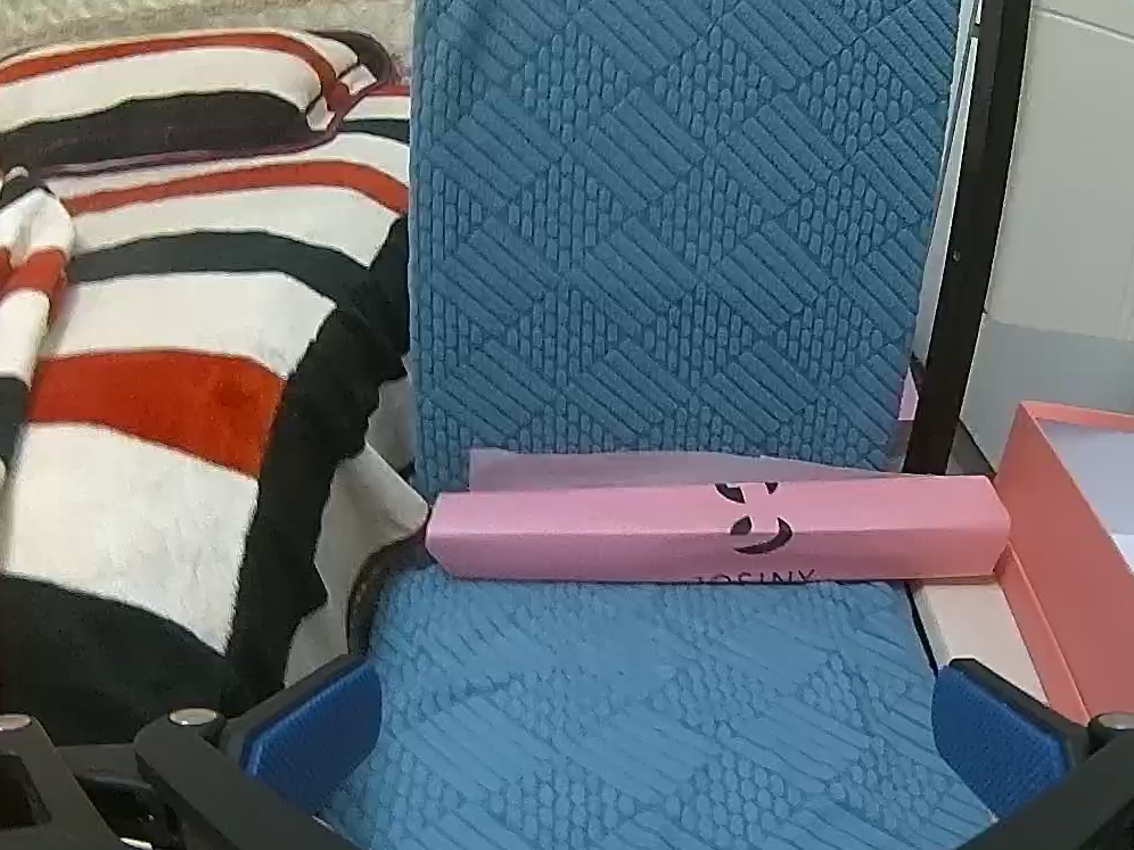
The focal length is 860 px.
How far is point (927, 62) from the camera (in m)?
0.526
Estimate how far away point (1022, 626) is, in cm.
61.1
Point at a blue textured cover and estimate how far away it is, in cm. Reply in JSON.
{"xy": [660, 208], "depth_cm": 56.3}
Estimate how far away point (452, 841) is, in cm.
41.6
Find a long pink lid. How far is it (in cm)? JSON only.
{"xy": [716, 531], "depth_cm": 60.7}
